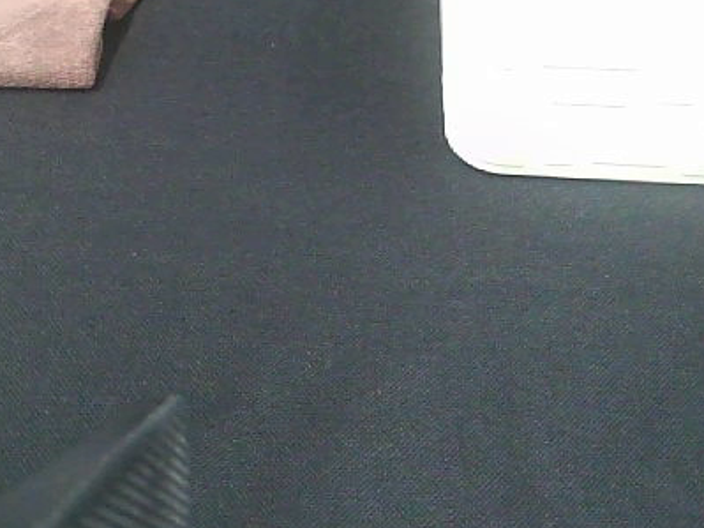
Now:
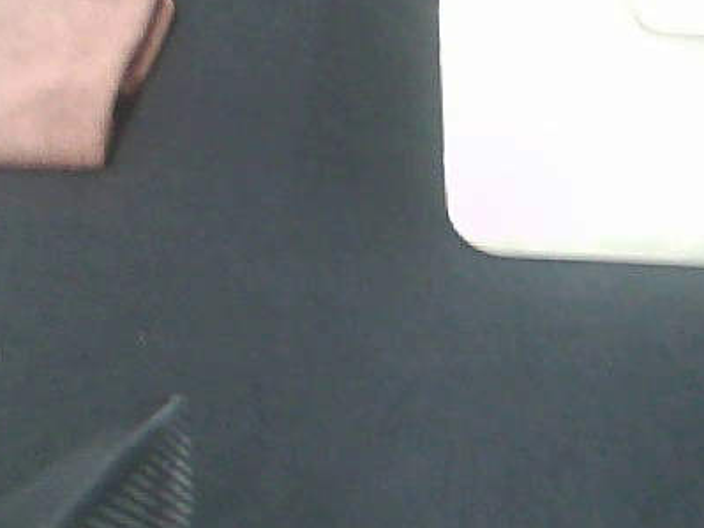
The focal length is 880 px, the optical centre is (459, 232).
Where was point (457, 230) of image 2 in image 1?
[453, 148]
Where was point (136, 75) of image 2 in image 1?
out of view
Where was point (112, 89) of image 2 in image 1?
[101, 10]
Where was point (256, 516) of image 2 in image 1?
[251, 423]
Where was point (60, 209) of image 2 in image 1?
[50, 128]
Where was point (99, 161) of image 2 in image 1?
[90, 81]
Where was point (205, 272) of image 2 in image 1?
[198, 190]
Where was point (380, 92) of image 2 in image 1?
[375, 17]
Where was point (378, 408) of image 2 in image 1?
[374, 321]
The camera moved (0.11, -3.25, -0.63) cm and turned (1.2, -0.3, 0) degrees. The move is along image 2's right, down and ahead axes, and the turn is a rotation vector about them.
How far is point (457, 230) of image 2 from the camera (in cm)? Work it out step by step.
Match in image 1: (453, 148)
Lens distortion: small
Without the rotation = (453, 148) rotated by (-1.2, 0.3, 0) degrees = (458, 167)
Shift in y = 167 - 230 = -63 px
Pixels from centre = 167 - 232 = -65 px
Depth = (focal length * move down - pixels from centre * move ahead) / shift = (880 * (-3.25) - (-65) * (-0.63)) / (-63) = (-2860 - 40.95) / (-63) = -2900.95 / (-63) = 46.0 cm
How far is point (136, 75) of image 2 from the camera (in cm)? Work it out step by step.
Match in image 1: out of view, so can't triangulate
Depth by eye: about 54.7 cm
